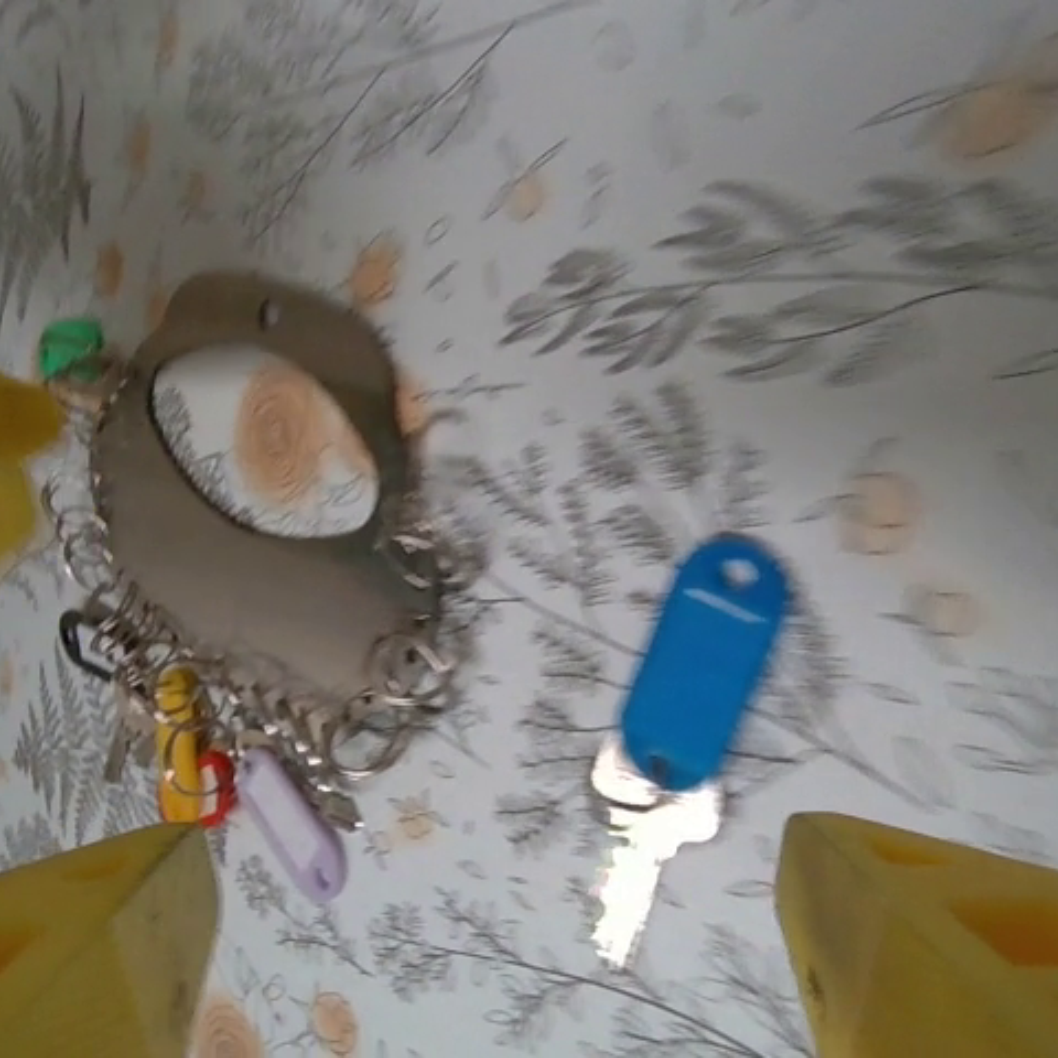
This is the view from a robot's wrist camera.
Measured from the camera, what are the coordinates of the blue key along x right, y down, z forward? Please use inches.
=> 1.6, 1.0, 6.2
